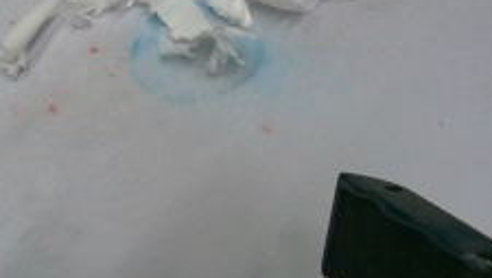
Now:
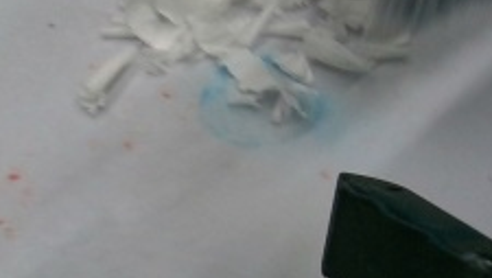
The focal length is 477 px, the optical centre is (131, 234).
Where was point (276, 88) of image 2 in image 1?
[211, 35]
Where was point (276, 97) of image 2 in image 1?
[212, 45]
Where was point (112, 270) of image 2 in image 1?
[37, 250]
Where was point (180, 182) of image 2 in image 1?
[110, 147]
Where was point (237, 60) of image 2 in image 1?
[168, 5]
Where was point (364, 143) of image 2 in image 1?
[307, 91]
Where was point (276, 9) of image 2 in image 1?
out of view
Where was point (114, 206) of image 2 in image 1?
[39, 179]
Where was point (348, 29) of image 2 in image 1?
out of view
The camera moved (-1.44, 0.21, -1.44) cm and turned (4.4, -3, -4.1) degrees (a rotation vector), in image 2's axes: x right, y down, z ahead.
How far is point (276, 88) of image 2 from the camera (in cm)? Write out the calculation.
Same point in image 1: (211, 35)
Lens distortion: small
Without the rotation = (211, 35) rotated by (-4.4, 3, 4.1) degrees = (247, 82)
Shift in x = 247 - 276 = -29 px
Pixels from centre = 247 - 131 = 116 px
Depth = (focal length * move right - pixels from centre * move ahead) / shift = (477 * (-1.44) - 116 * (-1.44)) / (-29) = (-686.88 - (-167.04)) / (-29) = -519.84 / (-29) = 17.9 cm
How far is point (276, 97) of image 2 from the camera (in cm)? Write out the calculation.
Same point in image 1: (212, 45)
Lens distortion: small
Without the rotation = (212, 45) rotated by (-4.4, 3, 4.1) degrees = (247, 91)
Shift in x = 247 - 276 = -29 px
Pixels from centre = 247 - 131 = 116 px
Depth = (focal length * move right - pixels from centre * move ahead) / shift = (477 * (-1.44) - 116 * (-1.44)) / (-29) = (-686.88 - (-167.04)) / (-29) = -519.84 / (-29) = 17.9 cm
